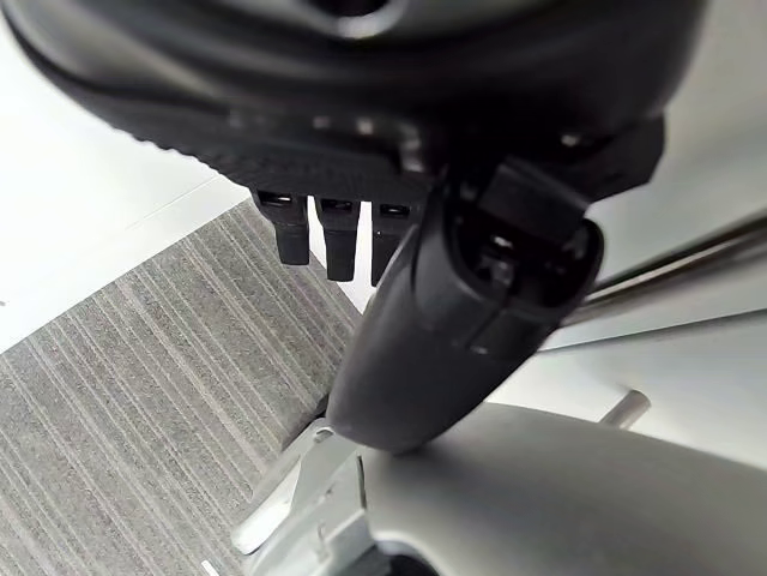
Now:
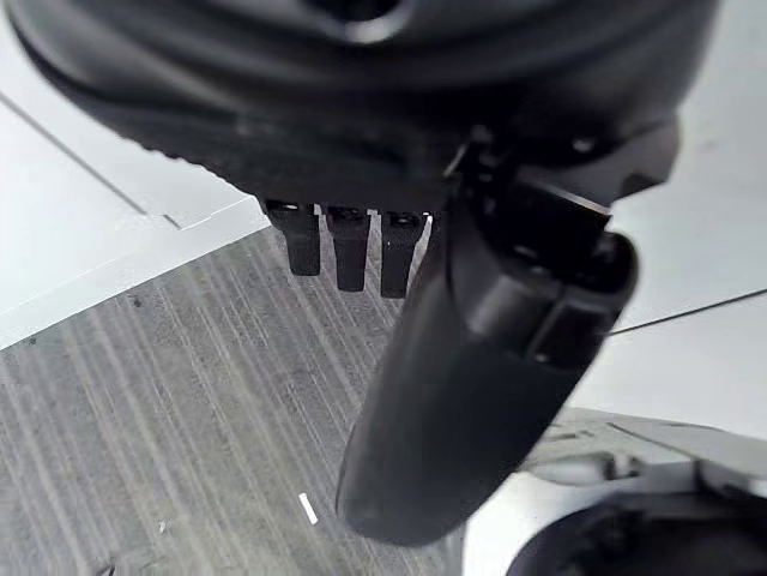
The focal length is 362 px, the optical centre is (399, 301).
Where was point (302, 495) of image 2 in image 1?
[205, 561]
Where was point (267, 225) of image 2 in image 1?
[121, 274]
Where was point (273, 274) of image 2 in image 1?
[137, 328]
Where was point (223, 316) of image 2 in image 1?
[84, 385]
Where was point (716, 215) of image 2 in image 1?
hidden
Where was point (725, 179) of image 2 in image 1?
hidden
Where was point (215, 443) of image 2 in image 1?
[98, 526]
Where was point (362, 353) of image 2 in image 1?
[251, 397]
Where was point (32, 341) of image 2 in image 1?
out of view
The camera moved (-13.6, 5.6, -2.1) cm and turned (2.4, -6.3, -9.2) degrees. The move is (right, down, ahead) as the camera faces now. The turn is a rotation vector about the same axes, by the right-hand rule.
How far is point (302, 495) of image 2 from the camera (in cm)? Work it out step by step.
In image 1: (205, 561)
Lens distortion: small
Without the rotation = (205, 561) rotated by (-2.4, 6.3, 9.2) degrees = (211, 538)
Shift in x = 211 - 302 = -91 px
Pixels from centre = 211 - 399 = -188 px
Depth = (focal length · move right - pixels from centre · move ahead) / shift = (362 · (-13.6) - (-188) · (-2.1)) / (-91) = (-4923.2 - 394.8) / (-91) = -5318 / (-91) = 58.4 cm
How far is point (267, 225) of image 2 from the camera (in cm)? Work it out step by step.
In image 1: (121, 274)
Lens distortion: small
Without the rotation = (121, 274) rotated by (-2.4, 6.3, 9.2) degrees = (186, 253)
Shift in x = 186 - 267 = -81 px
Pixels from centre = 186 - 399 = -213 px
Depth = (focal length · move right - pixels from centre · move ahead) / shift = (362 · (-13.6) - (-213) · (-2.1)) / (-81) = (-4923.2 - 447.3) / (-81) = -5370.5 / (-81) = 66.3 cm
